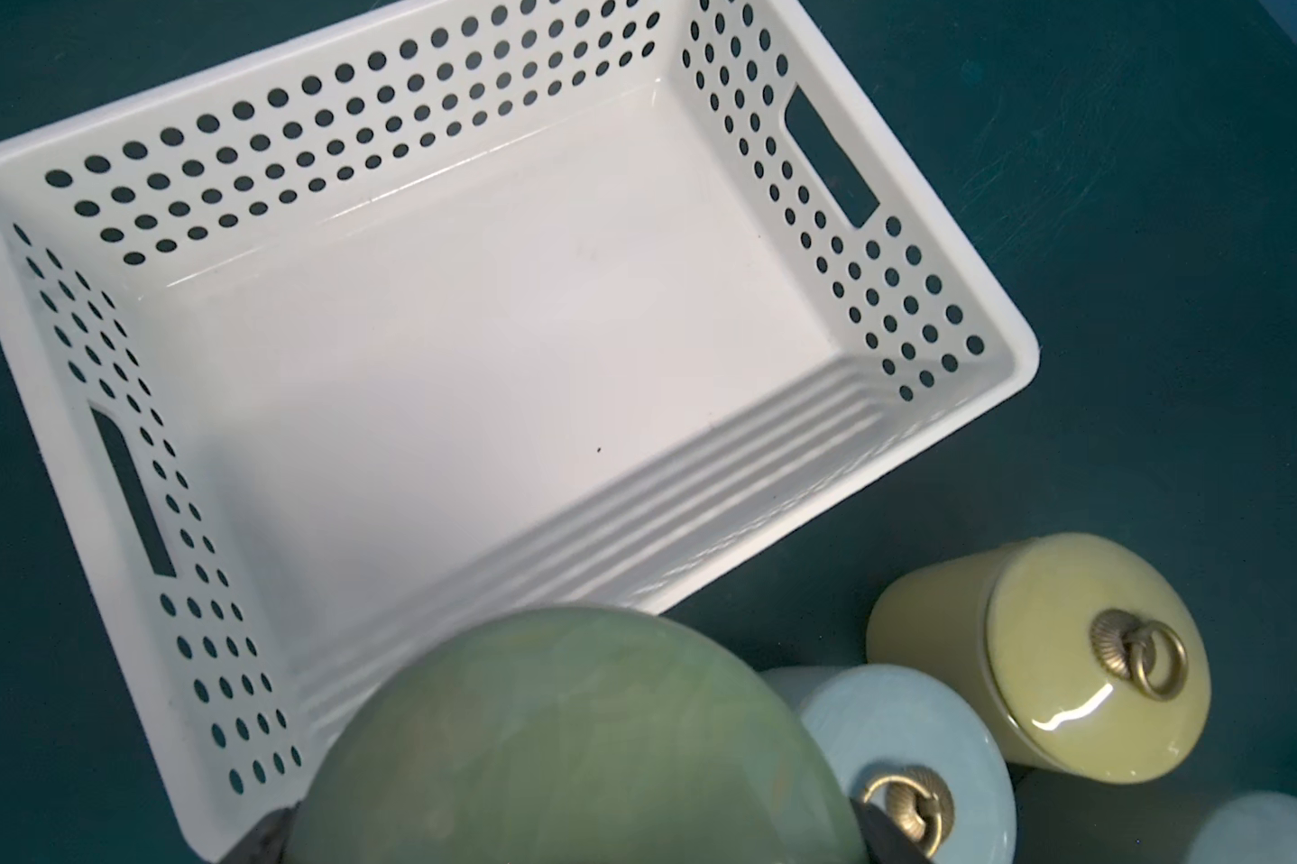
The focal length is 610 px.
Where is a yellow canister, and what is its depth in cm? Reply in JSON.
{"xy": [1052, 628], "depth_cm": 20.3}
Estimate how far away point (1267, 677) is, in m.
0.30
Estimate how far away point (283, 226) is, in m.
0.30
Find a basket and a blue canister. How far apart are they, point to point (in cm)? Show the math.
Basket: at (492, 298), depth ≈ 30.6 cm
Blue canister: at (907, 745), depth ≈ 18.8 cm
Offset across the image ≈ 21.7 cm
Depth offset = 30.6 - 18.8 = 11.8 cm
Straight-line distance = sqrt(offset across the image^2 + depth offset^2) = sqrt(21.7^2 + 11.8^2) = 24.7 cm
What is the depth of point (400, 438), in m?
0.28
